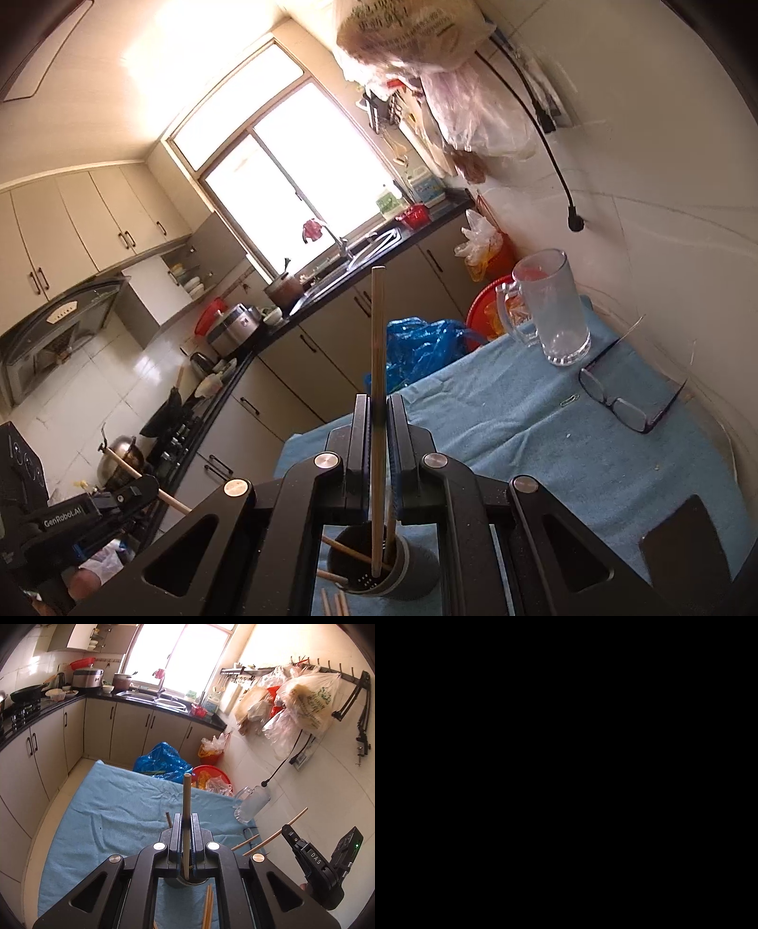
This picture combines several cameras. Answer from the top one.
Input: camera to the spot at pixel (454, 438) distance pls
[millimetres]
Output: 388
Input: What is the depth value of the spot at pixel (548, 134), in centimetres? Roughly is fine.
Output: 34
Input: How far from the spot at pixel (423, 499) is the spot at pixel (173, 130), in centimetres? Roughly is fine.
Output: 268
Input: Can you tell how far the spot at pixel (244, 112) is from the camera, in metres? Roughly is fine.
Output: 1.51
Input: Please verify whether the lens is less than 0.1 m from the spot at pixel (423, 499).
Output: Yes.
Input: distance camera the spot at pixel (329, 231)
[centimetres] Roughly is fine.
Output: 175
